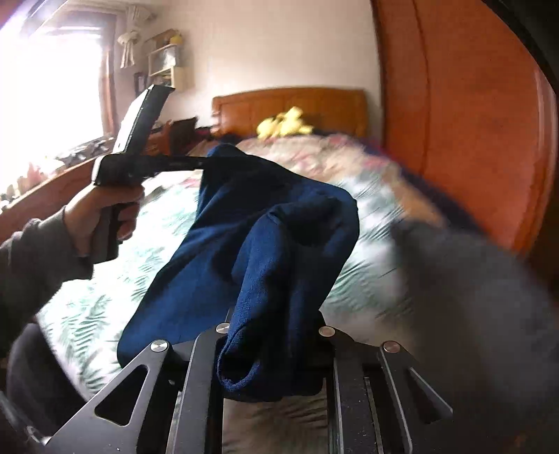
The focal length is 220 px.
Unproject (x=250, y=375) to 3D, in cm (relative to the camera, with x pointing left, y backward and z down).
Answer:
(0.8, -6.5, 5.2)

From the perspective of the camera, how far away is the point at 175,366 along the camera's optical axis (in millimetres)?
63

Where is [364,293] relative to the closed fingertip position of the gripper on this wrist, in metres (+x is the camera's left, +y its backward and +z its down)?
(-0.137, -0.168, 0.058)

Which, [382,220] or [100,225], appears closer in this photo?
[100,225]

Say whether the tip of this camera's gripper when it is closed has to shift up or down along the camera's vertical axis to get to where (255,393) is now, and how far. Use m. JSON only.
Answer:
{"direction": "down", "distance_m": 0.025}

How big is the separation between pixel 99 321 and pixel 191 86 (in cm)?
236.4

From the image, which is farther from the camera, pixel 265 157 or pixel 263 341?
pixel 265 157

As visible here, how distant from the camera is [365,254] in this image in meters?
0.374

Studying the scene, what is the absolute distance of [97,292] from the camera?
0.320 meters

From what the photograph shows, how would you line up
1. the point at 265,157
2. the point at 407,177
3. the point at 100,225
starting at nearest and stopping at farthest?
1. the point at 100,225
2. the point at 407,177
3. the point at 265,157

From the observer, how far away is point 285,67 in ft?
5.199

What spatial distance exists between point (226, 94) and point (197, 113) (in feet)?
1.266

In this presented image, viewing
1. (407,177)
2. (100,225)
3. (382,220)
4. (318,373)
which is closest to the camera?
(318,373)

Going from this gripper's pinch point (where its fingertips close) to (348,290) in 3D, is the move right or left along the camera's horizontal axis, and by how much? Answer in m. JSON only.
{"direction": "right", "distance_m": 0.116}

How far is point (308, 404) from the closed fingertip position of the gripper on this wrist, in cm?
15.3

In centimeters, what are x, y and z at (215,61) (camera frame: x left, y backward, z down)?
(59.7, -162.2, -173.3)

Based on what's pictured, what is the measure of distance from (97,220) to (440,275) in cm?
48.0

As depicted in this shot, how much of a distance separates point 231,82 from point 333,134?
1.159 m

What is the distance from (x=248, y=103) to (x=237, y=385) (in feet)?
6.964

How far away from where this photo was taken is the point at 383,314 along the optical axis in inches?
9.82

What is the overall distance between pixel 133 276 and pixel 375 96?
2179 mm

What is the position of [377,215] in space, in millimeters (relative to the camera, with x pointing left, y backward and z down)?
(-247, -470, -37)

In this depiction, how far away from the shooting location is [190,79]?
1747 mm

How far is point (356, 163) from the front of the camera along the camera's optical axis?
837 millimetres

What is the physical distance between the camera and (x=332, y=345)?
0.074m

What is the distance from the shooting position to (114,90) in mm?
1360

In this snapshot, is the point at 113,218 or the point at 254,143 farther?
the point at 254,143
